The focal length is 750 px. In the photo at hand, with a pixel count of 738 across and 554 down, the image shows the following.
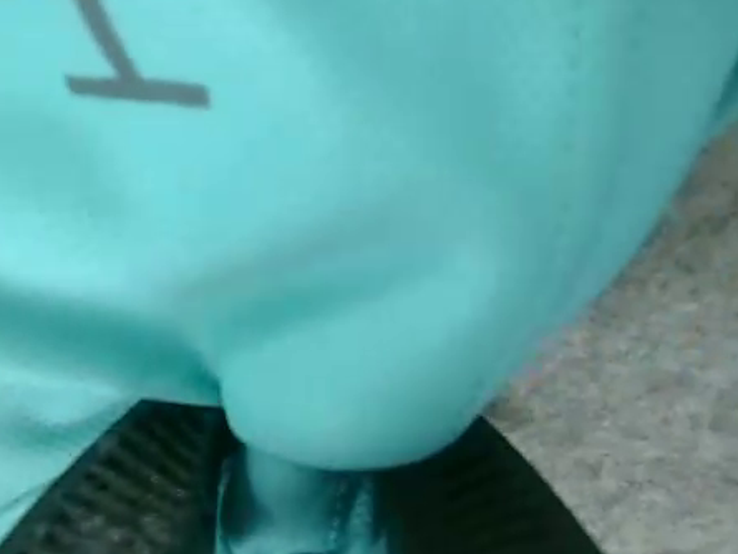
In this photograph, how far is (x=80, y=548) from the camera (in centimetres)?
8.5

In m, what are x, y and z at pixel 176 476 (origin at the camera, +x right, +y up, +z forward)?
(-0.025, -0.026, 0.097)

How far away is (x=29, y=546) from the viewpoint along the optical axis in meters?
0.085

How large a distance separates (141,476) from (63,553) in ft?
0.046

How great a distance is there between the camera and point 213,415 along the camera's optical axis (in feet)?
0.365

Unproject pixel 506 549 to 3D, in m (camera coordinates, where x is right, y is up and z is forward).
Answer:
(0.016, -0.031, 0.088)

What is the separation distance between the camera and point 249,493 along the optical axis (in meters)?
0.114

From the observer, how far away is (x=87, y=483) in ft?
0.309

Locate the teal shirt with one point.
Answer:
(332,204)

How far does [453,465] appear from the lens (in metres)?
0.102

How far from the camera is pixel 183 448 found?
102 millimetres

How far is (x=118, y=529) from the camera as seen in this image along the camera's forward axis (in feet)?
0.288
